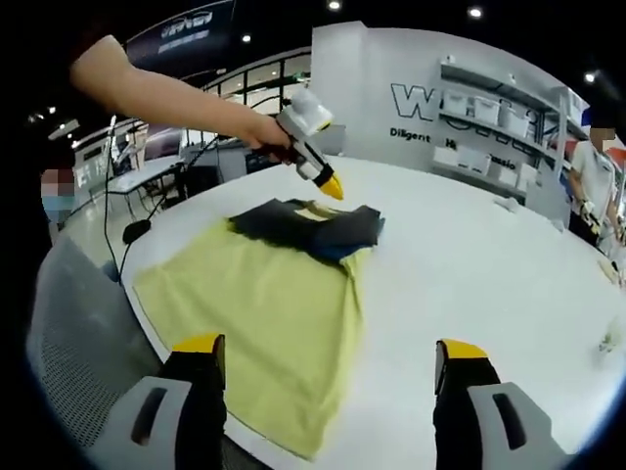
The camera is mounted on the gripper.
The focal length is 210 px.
Question: I'm wondering how far the point at (335, 234) is from the garment at (279, 284).
(A) 1098 mm
(B) 128 mm
(C) 261 mm
(D) 536 mm
Answer: (B)

Question: Find the distance between the point at (281, 274) and the camera.
(A) 289 mm
(B) 517 mm
(C) 923 mm
(D) 162 mm
Answer: (A)

Question: Find the depth of the point at (335, 234).
(A) 548 mm
(B) 343 mm
Answer: (B)

